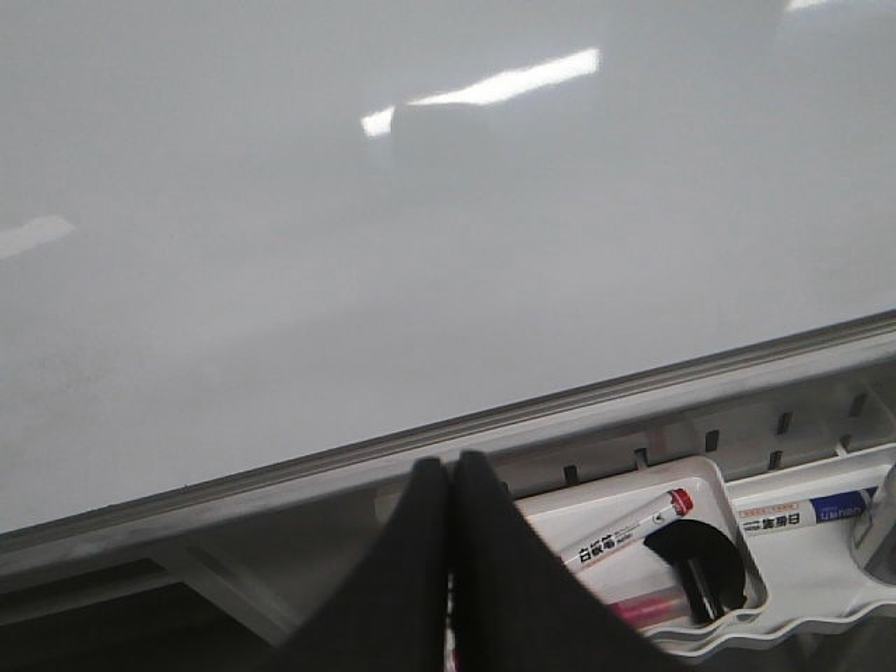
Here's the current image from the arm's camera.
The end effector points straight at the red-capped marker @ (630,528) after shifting ten centimetres to the right and eighteen centimetres down.
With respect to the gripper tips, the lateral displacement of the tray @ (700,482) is fifteen centimetres to the right.
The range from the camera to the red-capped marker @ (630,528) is forty centimetres.
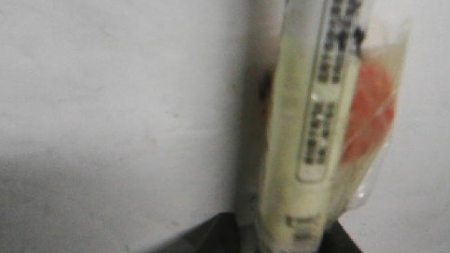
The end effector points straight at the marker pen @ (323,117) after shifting one centimetre to the right and four centimetres up.
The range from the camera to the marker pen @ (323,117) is eight centimetres.
